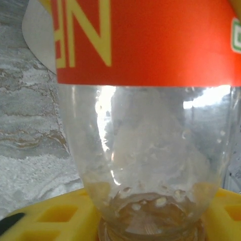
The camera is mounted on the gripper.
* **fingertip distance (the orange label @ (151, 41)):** 71 mm
